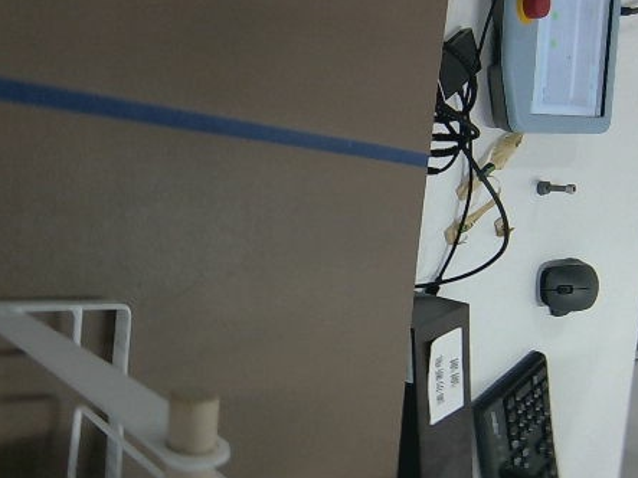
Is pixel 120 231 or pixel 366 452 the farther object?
pixel 366 452

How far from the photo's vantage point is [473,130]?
0.572 meters

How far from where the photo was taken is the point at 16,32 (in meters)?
0.290

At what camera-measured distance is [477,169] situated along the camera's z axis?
650 mm

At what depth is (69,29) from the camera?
1.006ft

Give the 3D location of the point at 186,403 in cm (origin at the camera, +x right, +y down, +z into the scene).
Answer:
(-3.5, 4.3, 17.1)

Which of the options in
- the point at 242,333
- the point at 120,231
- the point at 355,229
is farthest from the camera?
the point at 355,229

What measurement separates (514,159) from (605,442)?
529 mm

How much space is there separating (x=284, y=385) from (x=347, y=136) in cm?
16.8

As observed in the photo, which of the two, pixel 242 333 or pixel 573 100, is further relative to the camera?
pixel 573 100

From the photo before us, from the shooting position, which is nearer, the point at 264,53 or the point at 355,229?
the point at 264,53

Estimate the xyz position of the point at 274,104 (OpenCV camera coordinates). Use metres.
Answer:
(-0.027, -0.080, 0.396)

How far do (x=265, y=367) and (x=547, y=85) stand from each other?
492 millimetres

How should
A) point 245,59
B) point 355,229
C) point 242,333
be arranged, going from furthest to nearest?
point 355,229 → point 242,333 → point 245,59

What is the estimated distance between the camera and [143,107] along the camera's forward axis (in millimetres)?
338

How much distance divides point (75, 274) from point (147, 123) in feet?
0.282

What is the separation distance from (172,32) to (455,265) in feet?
1.497

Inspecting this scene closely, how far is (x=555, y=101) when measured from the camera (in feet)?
2.478

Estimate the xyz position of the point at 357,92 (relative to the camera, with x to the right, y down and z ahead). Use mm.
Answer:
(25, -96, 442)

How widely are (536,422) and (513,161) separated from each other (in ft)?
1.078

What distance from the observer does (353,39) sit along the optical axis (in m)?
0.434

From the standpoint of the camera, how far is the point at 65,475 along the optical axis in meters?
0.330

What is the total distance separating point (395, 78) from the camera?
46.5 cm
